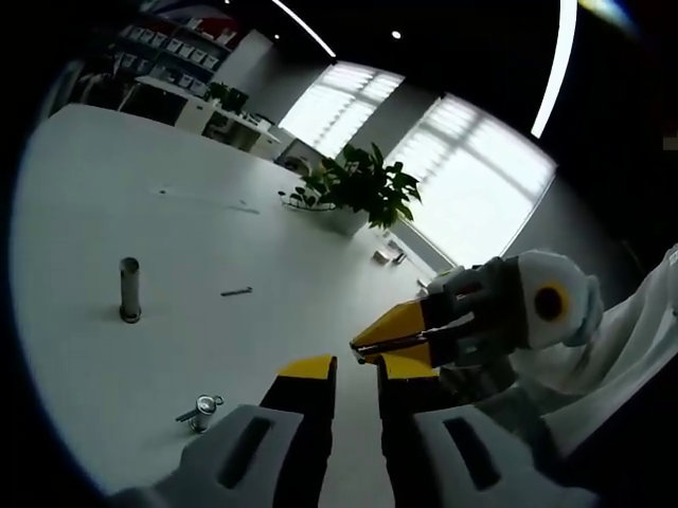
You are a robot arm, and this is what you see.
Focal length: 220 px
the point at (238,384) vs the point at (233,250) closest ... The point at (238,384)
the point at (182,183) distance to camera ... 36.1 centimeters
the point at (308,322) range from camera ... 32.8 centimeters
proximity winner the point at (351,270) vs the point at (342,182) ... The point at (351,270)
the point at (360,393) depth (from camera) ... 26.8 centimeters
